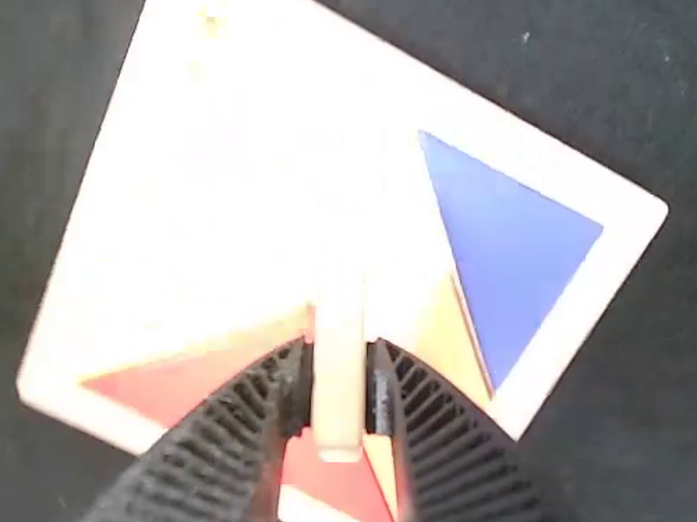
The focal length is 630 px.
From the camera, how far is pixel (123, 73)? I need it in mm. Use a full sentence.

In camera coordinates, pixel (123, 73) has a depth of 151 mm.

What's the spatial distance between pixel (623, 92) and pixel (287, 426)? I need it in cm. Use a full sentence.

In the real scene, pixel (623, 92) and pixel (287, 426) are separated by 10.3 cm, point to point.

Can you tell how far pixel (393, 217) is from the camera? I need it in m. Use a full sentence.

The distance from the camera to pixel (393, 217) is 0.155 m.

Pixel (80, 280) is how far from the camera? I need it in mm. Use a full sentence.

Pixel (80, 280) has a depth from the camera of 168 mm.

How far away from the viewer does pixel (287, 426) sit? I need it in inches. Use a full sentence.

Pixel (287, 426) has a depth from the camera of 4.5 in.

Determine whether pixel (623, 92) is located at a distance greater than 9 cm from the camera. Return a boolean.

true

